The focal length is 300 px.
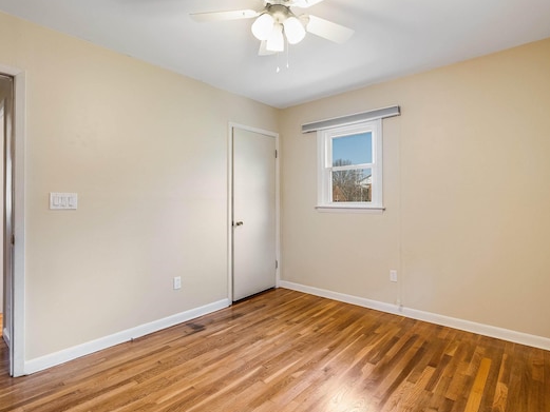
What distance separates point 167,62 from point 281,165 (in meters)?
1.93

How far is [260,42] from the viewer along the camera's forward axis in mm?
2433

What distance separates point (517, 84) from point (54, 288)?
13.1 ft

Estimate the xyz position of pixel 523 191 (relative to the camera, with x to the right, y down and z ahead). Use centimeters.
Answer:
(205, -12, 248)

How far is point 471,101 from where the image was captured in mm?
2702

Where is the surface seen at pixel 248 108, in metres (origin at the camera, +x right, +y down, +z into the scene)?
(-0.33, -1.23, 3.76)

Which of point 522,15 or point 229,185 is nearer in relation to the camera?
point 522,15

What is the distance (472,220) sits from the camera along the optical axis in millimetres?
2728

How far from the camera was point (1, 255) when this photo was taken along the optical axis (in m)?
3.25

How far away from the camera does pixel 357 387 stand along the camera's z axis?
1982 millimetres

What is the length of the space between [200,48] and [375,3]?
1.41 metres

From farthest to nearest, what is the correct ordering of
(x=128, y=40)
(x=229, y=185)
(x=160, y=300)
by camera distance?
(x=229, y=185), (x=160, y=300), (x=128, y=40)

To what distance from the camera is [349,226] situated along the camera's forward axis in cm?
354

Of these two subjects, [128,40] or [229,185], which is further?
[229,185]

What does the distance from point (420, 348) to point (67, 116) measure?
332cm

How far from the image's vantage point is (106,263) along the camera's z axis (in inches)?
100

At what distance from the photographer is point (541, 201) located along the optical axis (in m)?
2.41

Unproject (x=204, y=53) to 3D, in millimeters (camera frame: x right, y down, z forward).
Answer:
(-609, -1324, 2594)

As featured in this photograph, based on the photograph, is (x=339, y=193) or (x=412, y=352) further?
(x=339, y=193)

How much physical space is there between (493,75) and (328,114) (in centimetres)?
166

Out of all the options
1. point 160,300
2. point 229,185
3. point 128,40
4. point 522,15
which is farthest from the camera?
point 229,185

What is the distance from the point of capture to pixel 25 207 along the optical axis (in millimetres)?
2145

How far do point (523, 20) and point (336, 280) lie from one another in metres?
2.92
